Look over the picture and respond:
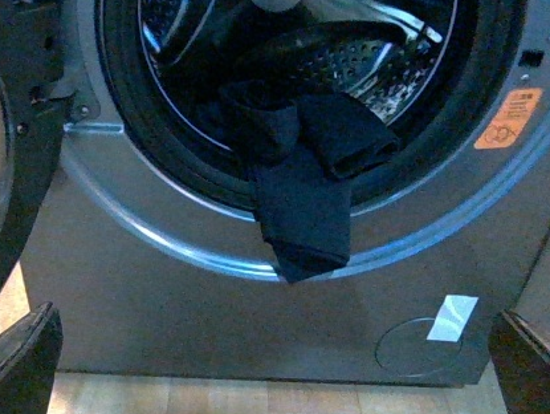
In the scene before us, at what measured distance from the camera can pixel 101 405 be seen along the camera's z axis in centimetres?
66.1

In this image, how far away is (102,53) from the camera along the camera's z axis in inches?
17.98

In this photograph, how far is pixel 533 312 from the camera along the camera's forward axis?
0.65m

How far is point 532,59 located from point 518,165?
0.11 meters

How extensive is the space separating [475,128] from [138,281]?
39.8 centimetres

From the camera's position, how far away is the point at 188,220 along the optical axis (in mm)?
563

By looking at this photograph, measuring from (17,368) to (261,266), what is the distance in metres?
0.52

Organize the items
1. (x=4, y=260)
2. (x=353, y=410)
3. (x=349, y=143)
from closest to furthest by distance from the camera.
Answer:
(x=4, y=260) → (x=349, y=143) → (x=353, y=410)

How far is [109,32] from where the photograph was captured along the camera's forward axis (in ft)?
1.50

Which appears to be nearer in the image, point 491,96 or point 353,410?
point 491,96

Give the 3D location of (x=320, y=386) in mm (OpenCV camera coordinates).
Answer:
(61, 245, 721)

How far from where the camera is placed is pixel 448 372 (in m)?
0.72

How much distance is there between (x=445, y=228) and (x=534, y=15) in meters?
0.22

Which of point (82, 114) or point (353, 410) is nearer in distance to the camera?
point (82, 114)

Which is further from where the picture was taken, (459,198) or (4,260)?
(459,198)

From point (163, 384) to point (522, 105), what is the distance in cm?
53.7

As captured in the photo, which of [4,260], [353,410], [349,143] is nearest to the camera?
[4,260]

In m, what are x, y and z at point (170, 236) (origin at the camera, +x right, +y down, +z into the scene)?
(-0.114, 0.032, 0.566)

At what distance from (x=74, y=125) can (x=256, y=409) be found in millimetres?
428

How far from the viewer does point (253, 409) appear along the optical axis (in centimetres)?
68.4

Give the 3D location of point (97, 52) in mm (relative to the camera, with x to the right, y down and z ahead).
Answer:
(-156, -135, 454)

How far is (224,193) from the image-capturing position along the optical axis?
598 millimetres

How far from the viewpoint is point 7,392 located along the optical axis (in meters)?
0.07
